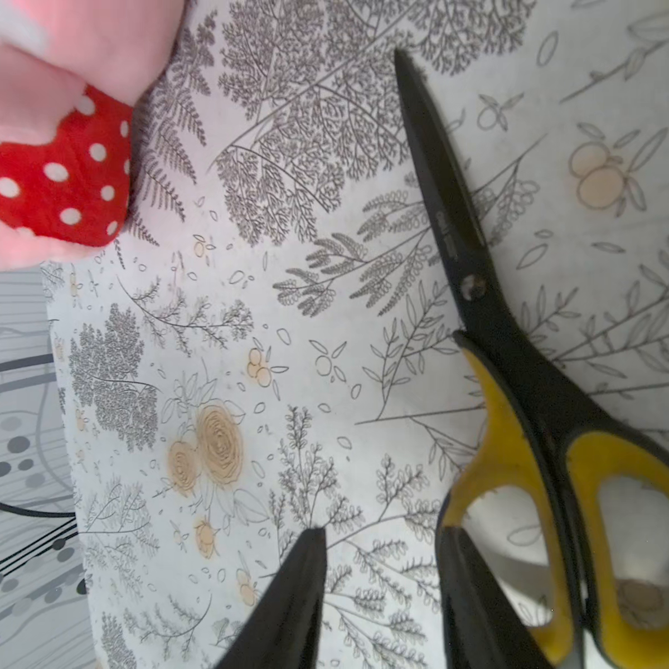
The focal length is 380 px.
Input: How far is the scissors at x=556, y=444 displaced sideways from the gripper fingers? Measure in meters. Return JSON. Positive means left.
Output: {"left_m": -0.046}
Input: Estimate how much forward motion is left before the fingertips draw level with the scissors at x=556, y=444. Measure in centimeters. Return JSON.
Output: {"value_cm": 1.4}
